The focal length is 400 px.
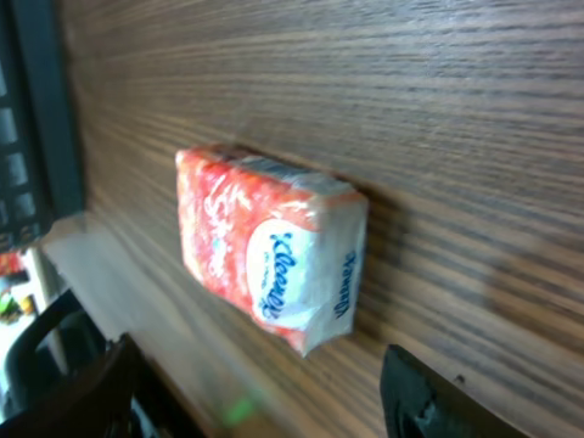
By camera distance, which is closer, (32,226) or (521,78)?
(521,78)

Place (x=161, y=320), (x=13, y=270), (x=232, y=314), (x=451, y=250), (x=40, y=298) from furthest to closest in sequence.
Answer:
1. (x=13, y=270)
2. (x=40, y=298)
3. (x=161, y=320)
4. (x=232, y=314)
5. (x=451, y=250)

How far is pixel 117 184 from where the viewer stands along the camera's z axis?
28.8 centimetres

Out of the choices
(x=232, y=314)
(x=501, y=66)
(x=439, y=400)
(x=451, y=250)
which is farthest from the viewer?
(x=232, y=314)

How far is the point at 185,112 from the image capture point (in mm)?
189

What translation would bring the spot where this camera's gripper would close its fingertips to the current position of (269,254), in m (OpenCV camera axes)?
(0.002, -0.024, 0.021)

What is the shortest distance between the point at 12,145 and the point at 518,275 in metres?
0.35

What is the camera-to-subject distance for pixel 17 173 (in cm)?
30.5

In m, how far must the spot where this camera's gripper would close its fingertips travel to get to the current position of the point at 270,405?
0.13

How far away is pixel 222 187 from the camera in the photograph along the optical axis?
130 millimetres

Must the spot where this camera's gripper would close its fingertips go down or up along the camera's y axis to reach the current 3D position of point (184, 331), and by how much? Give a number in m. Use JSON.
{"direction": "down", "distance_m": 0.043}

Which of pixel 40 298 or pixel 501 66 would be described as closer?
pixel 501 66

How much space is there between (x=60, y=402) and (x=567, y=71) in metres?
0.11

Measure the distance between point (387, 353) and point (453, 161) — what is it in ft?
0.16

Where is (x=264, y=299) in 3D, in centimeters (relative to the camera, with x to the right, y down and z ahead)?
(-0.9, 2.5, 12.3)

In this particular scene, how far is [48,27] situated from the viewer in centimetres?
29.0

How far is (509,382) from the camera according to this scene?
0.353ft

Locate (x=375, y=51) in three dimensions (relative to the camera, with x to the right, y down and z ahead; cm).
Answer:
(2.2, -4.5, 10.9)

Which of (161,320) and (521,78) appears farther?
(161,320)

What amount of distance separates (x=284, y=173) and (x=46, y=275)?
199.3cm

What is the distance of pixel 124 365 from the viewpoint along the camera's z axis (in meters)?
0.09

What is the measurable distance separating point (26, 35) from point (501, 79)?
33.2 centimetres

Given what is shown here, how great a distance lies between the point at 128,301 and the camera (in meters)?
0.35

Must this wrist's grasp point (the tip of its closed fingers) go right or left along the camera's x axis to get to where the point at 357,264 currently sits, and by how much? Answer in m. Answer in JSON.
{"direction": "right", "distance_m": 0.028}

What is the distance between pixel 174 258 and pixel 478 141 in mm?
194

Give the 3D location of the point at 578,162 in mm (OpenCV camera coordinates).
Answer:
(57, -11, 84)

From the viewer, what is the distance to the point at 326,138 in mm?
129
